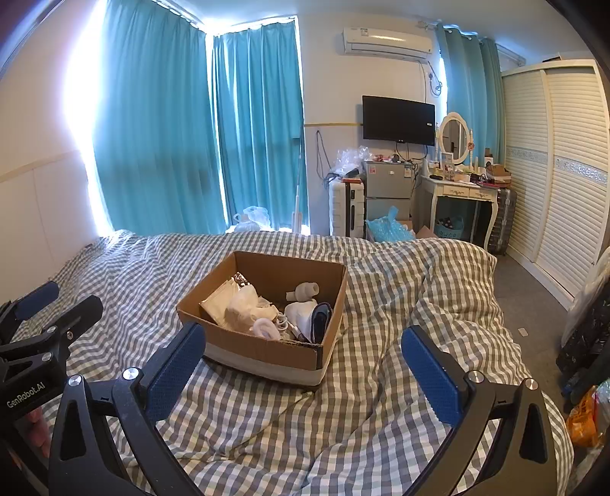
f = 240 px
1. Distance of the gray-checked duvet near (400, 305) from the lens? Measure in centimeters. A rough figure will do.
roughly 40 centimeters
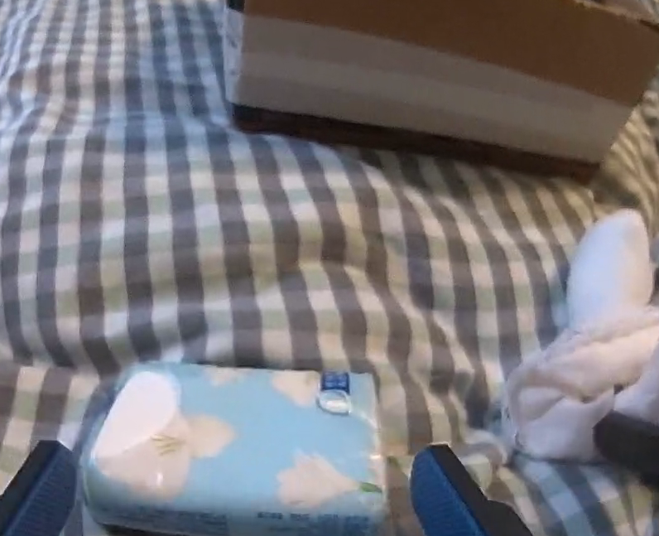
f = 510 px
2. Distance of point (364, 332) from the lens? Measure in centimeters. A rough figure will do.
roughly 18 centimeters
